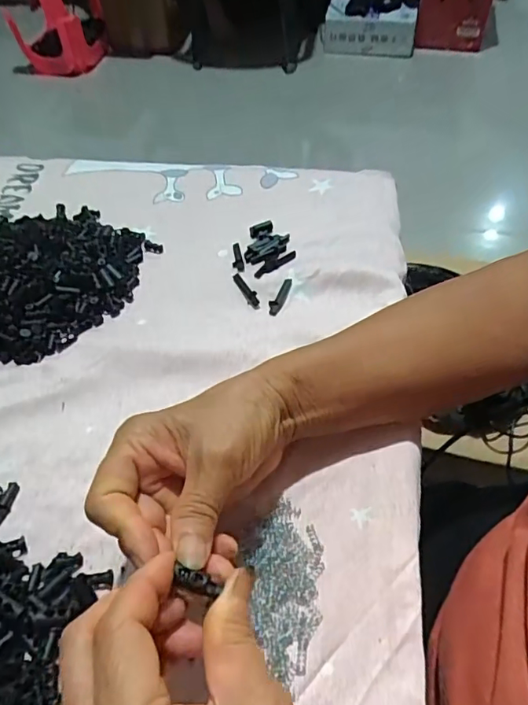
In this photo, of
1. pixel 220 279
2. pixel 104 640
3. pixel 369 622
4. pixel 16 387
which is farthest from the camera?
pixel 220 279

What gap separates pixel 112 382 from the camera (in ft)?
1.235

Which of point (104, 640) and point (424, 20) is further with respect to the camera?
point (424, 20)

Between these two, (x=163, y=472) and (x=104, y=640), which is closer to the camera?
(x=104, y=640)

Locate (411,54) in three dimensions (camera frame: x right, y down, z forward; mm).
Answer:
(524, -1057, 1826)

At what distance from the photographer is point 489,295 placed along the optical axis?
337 mm

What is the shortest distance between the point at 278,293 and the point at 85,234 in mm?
180

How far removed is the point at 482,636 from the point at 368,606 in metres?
0.060

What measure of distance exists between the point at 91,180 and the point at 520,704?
1.702 feet

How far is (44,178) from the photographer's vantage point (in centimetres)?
51.3

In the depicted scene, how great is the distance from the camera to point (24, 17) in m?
1.775

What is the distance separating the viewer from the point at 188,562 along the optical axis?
9.02 inches

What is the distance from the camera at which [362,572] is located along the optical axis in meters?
0.296

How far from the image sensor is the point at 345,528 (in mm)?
313

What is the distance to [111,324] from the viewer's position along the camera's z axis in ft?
1.348

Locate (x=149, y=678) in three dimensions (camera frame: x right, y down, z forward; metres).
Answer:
(-0.040, 0.113, 0.178)

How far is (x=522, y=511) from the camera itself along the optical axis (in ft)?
0.903

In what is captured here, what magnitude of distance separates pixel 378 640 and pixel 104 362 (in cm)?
25.6

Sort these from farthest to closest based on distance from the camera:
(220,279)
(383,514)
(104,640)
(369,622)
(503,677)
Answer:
(220,279), (383,514), (369,622), (503,677), (104,640)

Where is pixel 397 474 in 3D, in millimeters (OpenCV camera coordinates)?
(87, 79, 333)

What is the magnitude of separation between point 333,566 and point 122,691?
0.506 ft

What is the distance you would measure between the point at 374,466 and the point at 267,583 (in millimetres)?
101
